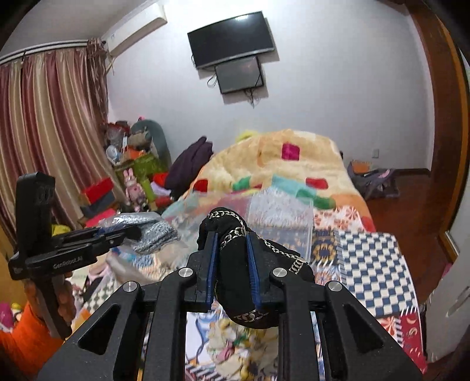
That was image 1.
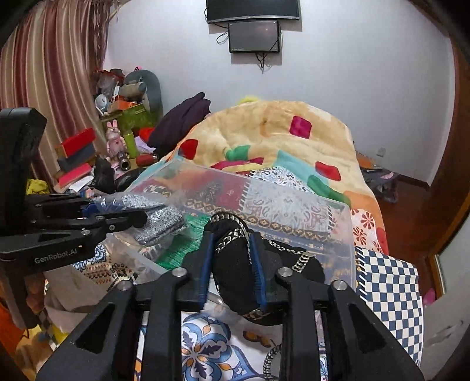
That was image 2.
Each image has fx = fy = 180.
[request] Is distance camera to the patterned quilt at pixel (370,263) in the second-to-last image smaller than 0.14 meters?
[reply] no
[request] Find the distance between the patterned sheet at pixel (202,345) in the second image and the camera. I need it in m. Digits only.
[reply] 0.13
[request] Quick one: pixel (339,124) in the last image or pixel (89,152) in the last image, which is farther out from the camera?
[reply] pixel (89,152) in the last image
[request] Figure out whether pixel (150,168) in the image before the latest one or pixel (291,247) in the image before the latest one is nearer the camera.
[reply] pixel (291,247) in the image before the latest one
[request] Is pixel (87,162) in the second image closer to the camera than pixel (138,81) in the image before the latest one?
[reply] yes
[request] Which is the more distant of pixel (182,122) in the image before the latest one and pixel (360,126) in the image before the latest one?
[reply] pixel (182,122) in the image before the latest one
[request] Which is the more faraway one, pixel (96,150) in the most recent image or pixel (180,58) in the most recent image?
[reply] pixel (180,58) in the most recent image
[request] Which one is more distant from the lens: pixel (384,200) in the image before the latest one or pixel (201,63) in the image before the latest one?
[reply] pixel (201,63) in the image before the latest one
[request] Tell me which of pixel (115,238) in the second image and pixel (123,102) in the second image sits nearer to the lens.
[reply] pixel (115,238) in the second image
